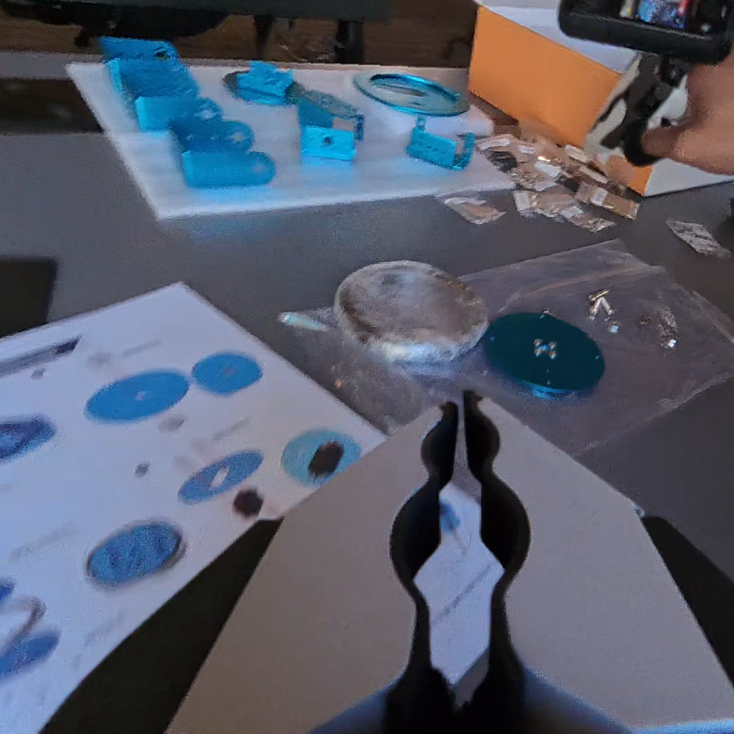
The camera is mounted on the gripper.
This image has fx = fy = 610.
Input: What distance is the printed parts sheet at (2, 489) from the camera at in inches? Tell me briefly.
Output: 11.1 in or so.
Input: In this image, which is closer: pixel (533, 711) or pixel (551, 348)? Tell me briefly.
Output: Pixel (533, 711), by the look of it.
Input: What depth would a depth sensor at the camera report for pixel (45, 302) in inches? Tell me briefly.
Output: It's 15.3 in away.
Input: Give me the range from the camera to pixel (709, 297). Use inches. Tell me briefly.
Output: It's 18.8 in away.
